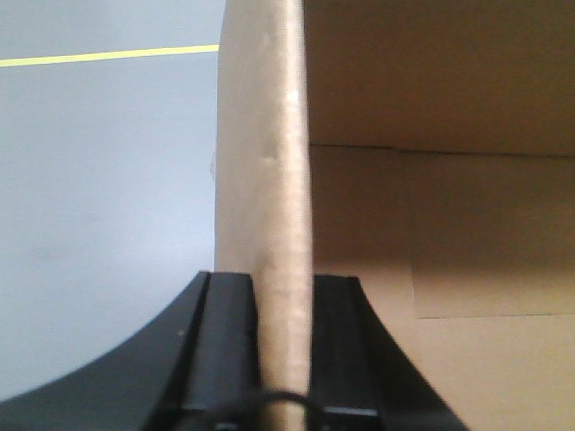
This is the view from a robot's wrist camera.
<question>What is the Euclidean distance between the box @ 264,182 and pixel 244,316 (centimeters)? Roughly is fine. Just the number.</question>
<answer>3</answer>
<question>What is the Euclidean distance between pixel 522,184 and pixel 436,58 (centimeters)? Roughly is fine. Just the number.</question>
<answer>18</answer>
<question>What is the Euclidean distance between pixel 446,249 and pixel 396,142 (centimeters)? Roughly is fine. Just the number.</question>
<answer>8</answer>
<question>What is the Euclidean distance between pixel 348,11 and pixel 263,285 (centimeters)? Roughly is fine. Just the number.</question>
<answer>15</answer>
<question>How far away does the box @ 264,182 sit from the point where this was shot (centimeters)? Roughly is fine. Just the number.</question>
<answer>11</answer>
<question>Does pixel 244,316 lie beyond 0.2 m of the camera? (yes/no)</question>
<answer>no</answer>
